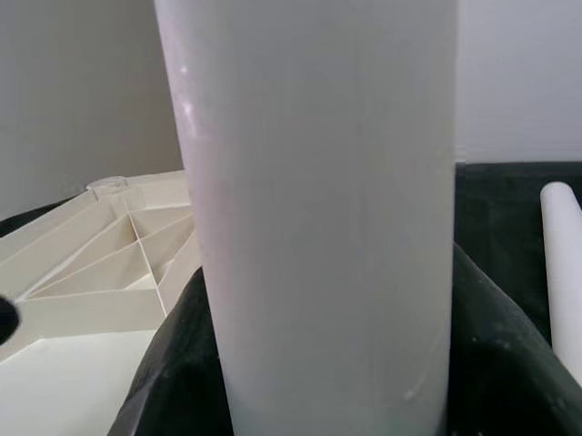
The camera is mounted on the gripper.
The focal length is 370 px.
Q: Depth check: which is nearer the camera, the point at (181, 333) or the point at (118, 194)?
A: the point at (181, 333)
Q: Not the pixel distance, the real one: how far is the point at (519, 318) from the point at (344, 71)?
A: 0.049 meters
Q: Not the pixel distance, the real one: how far is the point at (516, 83) from the point at (273, 378)?
A: 0.510 meters
